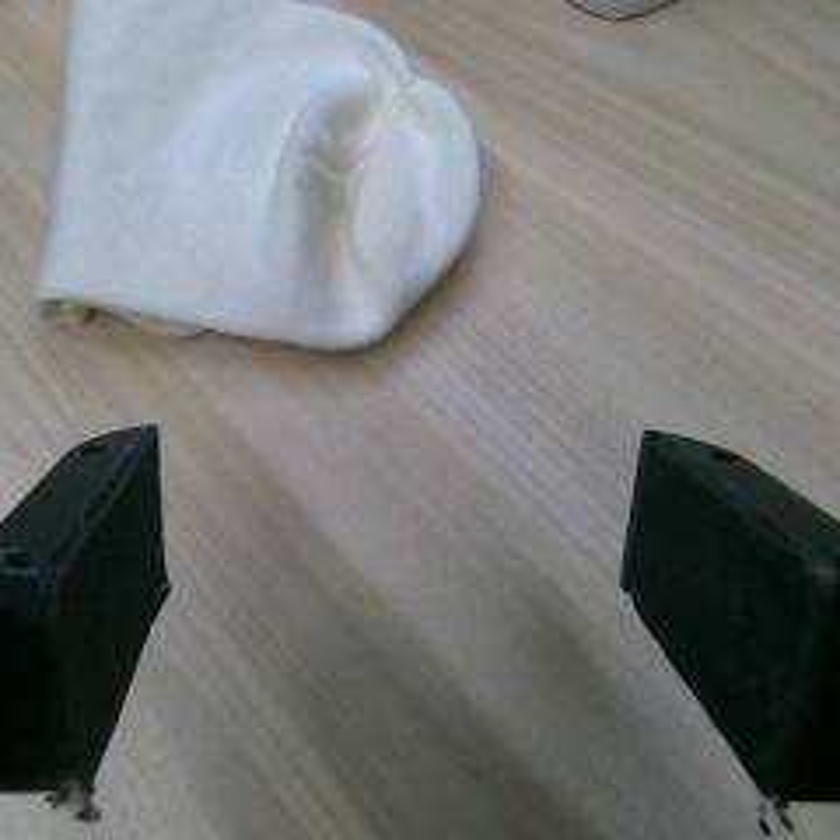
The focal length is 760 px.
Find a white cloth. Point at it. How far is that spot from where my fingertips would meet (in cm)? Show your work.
Where the fingertips would meet: at (381, 464), depth: about 11.2 cm
White cloth: at (267, 194), depth: about 14.6 cm
Forward = object depth - fingertip depth = 14.6 - 11.2 = 3.4 cm
Right of the fingertips: about -1.9 cm
Down from the fingertips: about -5.0 cm
Total distance = sqrt(forward^2 + right^2 + down^2) = sqrt(3.4^2 + (-1.9)^2 + (-5.0)^2) = 6.3 cm
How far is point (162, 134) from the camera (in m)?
0.157
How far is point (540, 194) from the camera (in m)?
0.161
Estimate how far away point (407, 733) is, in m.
0.118
